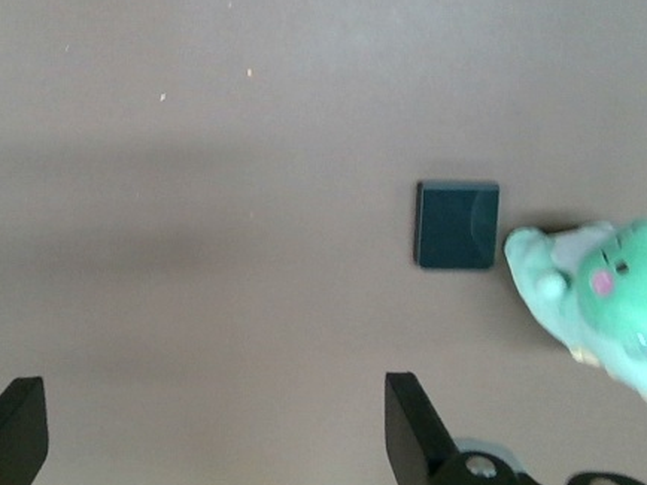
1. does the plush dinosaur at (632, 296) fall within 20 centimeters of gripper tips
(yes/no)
No
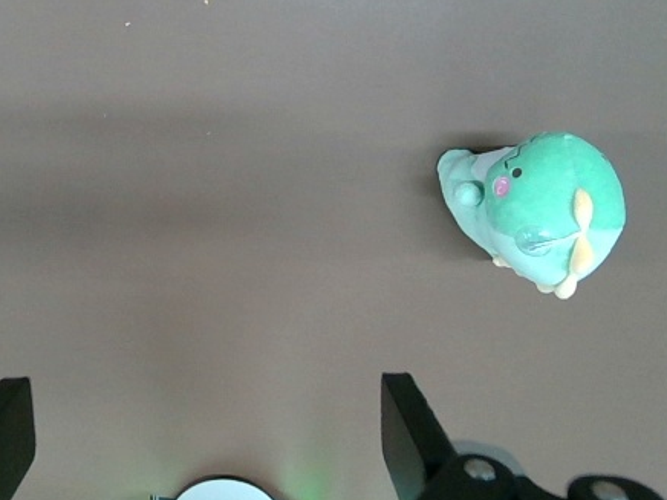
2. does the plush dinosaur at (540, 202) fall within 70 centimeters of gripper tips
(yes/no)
Yes
